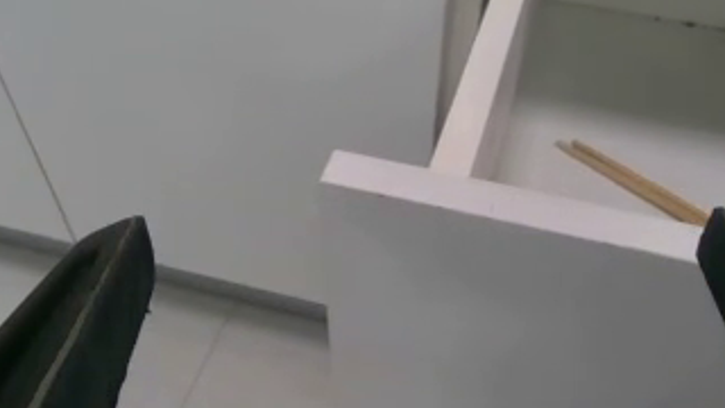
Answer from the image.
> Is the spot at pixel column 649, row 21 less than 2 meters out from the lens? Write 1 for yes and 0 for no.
1
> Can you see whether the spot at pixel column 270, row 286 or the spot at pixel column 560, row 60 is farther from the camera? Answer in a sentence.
As for the spot at pixel column 270, row 286 and the spot at pixel column 560, row 60, the farther away is the spot at pixel column 270, row 286.
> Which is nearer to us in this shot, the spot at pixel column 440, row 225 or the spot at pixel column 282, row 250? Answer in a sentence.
Comparing the spot at pixel column 440, row 225 and the spot at pixel column 282, row 250, the smaller distance from the camera belongs to the spot at pixel column 440, row 225.
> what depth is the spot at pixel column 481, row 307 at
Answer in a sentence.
Measured from the camera, the spot at pixel column 481, row 307 is 0.273 meters away.
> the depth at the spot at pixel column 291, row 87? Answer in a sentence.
The spot at pixel column 291, row 87 appears at a camera distance of 0.544 meters.
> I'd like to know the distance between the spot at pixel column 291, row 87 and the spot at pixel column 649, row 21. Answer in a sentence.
The distance from the spot at pixel column 291, row 87 to the spot at pixel column 649, row 21 is 0.306 meters.
